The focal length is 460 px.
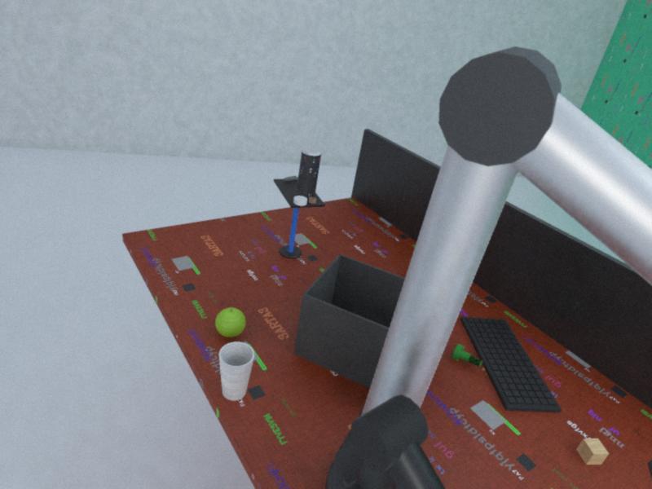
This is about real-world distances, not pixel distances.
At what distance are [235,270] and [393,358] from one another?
2.571ft

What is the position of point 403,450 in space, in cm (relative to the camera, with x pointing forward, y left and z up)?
(50.6, -8.6, -22.7)

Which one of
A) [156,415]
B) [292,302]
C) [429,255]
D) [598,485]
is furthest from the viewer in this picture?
[156,415]

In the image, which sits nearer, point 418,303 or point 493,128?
point 493,128

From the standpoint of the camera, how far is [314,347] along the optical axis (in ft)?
3.31

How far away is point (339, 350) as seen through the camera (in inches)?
38.67

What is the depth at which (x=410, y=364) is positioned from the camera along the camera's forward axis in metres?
0.58

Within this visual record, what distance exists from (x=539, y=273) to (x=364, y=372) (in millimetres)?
590

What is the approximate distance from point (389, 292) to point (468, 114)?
0.73 m

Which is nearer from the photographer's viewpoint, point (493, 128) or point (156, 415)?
point (493, 128)

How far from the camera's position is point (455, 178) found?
0.46 metres

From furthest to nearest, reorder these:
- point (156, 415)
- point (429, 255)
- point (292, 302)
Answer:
1. point (156, 415)
2. point (292, 302)
3. point (429, 255)

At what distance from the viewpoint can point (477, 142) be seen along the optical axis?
0.42 m

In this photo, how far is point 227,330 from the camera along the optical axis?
1.03m

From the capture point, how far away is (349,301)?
1165 mm

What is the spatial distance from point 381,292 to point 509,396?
0.36 m

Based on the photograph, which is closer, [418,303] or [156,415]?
[418,303]

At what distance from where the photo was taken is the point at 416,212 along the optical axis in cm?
157.3

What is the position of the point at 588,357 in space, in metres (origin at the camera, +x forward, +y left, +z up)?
(1.168, -0.668, -0.288)

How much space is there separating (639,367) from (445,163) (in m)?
0.93

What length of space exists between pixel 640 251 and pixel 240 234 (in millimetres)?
1192

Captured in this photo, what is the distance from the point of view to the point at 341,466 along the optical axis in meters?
0.69

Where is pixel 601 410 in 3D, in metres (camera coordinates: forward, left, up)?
(1.039, -0.624, -0.376)
